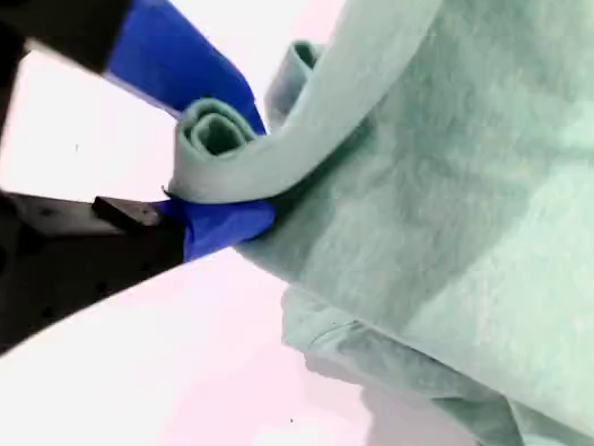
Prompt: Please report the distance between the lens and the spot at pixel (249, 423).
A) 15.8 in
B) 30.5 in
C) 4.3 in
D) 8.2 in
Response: D

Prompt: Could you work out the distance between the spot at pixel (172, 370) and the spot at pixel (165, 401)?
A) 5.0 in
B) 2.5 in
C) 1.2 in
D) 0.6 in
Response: D

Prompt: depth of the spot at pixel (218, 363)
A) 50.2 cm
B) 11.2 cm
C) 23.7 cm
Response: C

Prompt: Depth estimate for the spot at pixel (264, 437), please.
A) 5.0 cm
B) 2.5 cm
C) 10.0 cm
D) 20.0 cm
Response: D

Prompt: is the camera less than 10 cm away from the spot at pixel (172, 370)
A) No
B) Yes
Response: A

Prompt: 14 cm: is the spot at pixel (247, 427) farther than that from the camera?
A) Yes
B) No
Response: A

